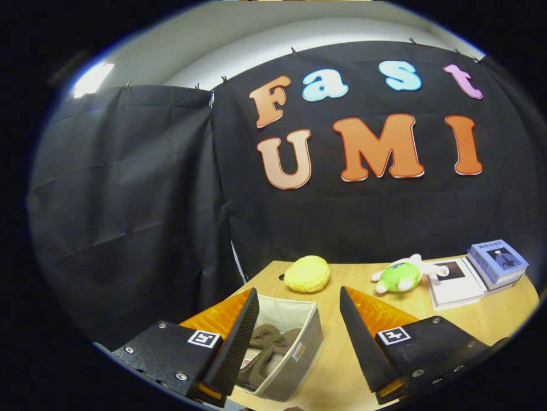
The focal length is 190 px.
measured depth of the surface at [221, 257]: 1040 millimetres
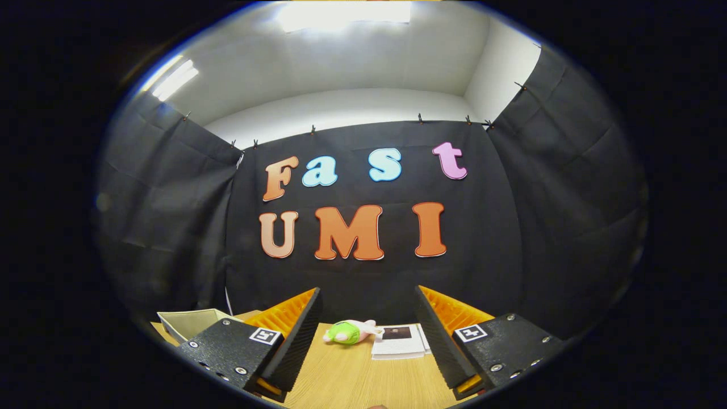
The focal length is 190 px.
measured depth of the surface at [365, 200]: 1007 millimetres
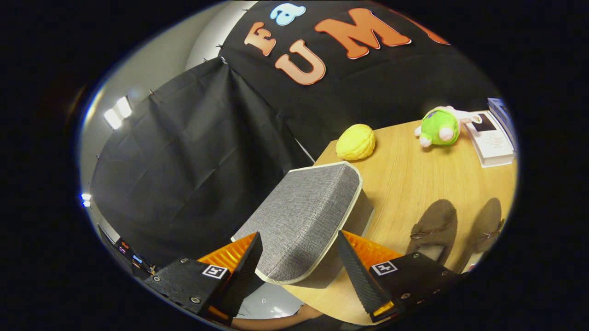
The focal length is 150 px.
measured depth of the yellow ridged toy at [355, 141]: 503 millimetres
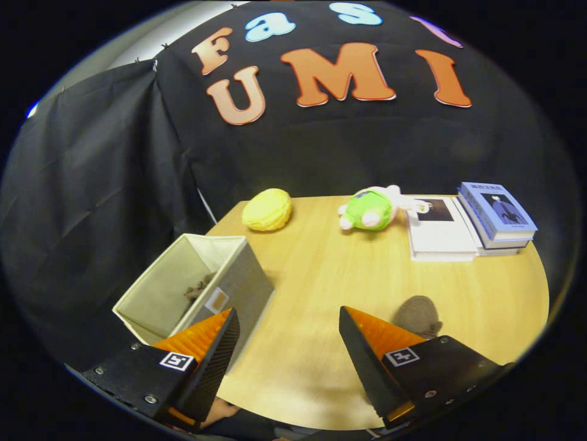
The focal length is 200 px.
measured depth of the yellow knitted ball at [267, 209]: 585 millimetres
